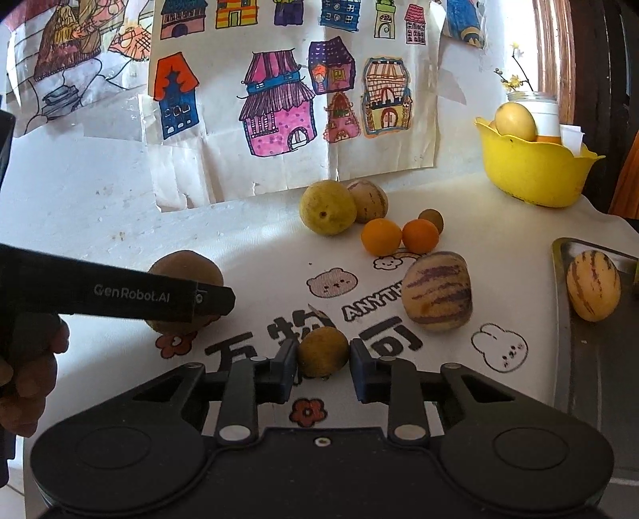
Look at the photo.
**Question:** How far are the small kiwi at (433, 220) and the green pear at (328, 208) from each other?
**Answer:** 104 mm

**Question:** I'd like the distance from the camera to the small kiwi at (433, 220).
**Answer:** 273 mm

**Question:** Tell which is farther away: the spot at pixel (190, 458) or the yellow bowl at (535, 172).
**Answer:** the yellow bowl at (535, 172)

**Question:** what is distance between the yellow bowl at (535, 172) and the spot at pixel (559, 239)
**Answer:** 106 mm

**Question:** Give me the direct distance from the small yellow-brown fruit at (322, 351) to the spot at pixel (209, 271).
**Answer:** 104 mm

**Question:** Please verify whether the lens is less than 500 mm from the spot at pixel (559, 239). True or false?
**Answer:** true

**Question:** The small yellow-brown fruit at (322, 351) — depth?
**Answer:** 133 mm

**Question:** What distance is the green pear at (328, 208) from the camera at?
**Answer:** 260 mm

